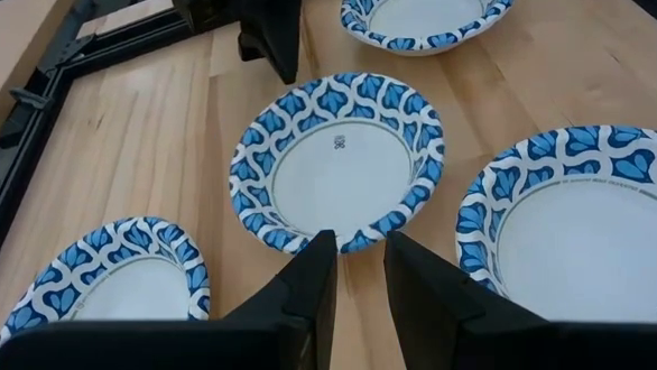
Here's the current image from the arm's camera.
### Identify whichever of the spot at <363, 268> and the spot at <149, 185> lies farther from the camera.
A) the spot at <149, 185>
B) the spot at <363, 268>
A

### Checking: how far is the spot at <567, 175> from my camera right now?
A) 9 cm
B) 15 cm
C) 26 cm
C

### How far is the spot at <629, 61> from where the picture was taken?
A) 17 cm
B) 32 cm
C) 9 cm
B

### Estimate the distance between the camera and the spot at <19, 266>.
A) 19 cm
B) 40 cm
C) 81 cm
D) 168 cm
B

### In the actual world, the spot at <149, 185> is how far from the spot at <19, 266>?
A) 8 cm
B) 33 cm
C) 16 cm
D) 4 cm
C

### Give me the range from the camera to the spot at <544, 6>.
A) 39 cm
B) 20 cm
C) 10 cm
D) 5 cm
A

